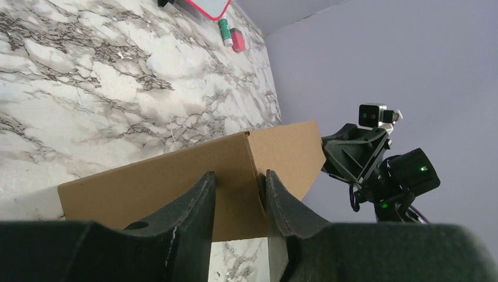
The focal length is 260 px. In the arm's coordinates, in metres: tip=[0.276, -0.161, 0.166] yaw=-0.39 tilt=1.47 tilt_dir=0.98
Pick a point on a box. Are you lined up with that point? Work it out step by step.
Box: pixel (111, 198)
Going straight down, the gripper lands at: (71, 207)
Offset right in the image: about -0.011 m (measured parallel to the ground, though from here the point appears right of the landing spot)
Offset up in the image: about -0.004 m
Image right, in the arm's axes = (cos(yaw), sin(yaw)) = (cos(-0.39), sin(-0.39)) = (0.925, -0.380)
Image up, in the arm's axes = (-sin(yaw), cos(yaw)) = (0.380, 0.925)
Move = offset right * image right + offset up * image up = -0.011 * (0.925, -0.380) + (-0.004) * (0.380, 0.925) = (-0.012, 0.000) m
Goal = tip + move = (0.276, -0.161) + (-0.012, 0.000) = (0.264, -0.161) m
Distance to move = sqrt((-0.012)^2 + 0.000^2) = 0.012 m
Lined up (within 0.02 m)? 0.012 < 0.02, so yes
